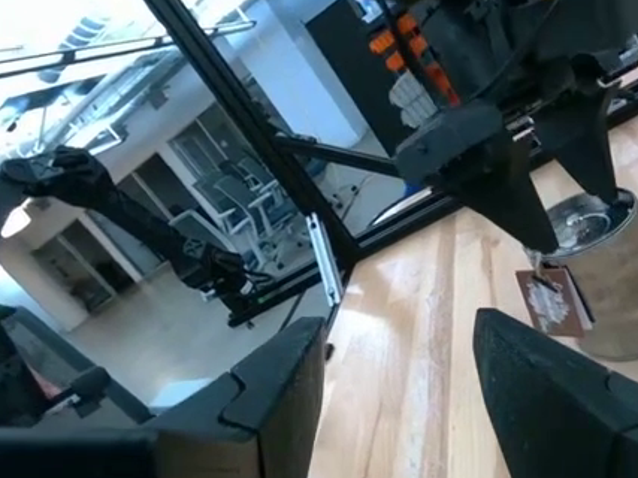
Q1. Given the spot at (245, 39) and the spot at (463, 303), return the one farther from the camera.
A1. The spot at (245, 39)

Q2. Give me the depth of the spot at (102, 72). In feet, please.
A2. About 15.9ft

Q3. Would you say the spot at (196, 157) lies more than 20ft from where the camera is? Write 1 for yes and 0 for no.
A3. 0

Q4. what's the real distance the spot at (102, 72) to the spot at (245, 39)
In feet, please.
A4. About 4.6ft

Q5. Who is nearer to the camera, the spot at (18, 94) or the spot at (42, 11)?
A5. The spot at (42, 11)

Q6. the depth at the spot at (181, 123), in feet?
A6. About 16.3ft

